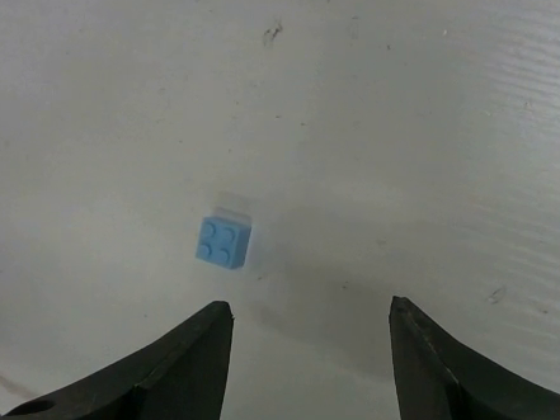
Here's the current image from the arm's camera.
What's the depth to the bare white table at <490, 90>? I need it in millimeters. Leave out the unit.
155

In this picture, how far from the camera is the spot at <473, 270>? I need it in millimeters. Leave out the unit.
159

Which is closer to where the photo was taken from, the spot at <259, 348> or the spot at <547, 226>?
spot at <547, 226>

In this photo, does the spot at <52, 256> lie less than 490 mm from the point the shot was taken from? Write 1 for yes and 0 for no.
1

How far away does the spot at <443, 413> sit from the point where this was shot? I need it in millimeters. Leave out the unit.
77

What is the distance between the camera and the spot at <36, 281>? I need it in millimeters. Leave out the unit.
236

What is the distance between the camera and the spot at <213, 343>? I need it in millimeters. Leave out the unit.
129

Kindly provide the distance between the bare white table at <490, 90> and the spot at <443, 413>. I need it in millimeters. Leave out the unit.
113

